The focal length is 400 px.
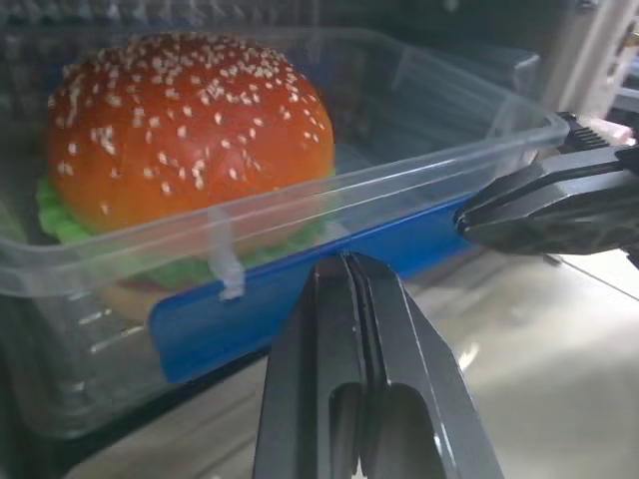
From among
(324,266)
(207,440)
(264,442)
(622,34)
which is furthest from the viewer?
(622,34)

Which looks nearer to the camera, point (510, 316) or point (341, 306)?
point (341, 306)

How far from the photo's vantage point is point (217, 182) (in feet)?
0.421

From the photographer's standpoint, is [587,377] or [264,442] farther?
[587,377]

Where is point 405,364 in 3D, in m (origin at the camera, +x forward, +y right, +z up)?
(0.062, 0.014, -0.019)

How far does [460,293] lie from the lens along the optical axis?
22.4 centimetres

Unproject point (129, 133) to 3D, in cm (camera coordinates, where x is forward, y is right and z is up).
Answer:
(12.5, -6.1, 3.5)

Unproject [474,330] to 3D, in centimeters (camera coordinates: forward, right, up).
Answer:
(20.4, 8.1, -4.7)

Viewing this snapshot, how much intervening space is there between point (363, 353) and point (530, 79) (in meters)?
0.207

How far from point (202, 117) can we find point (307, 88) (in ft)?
0.183

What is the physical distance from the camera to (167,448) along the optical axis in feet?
0.410

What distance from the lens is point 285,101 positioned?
0.154 metres

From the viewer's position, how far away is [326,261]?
85mm

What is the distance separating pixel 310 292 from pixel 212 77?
0.107 m

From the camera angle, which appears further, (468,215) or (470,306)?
(470,306)

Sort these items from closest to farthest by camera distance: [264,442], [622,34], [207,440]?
[264,442] → [207,440] → [622,34]

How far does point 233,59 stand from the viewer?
6.15 inches

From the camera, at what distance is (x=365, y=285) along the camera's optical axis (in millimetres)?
77

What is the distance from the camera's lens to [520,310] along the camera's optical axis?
22.0cm

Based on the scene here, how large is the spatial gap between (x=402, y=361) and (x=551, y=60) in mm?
204

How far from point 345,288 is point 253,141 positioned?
3.25 inches

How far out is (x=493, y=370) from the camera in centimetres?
18.6

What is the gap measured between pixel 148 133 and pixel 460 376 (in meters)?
0.115
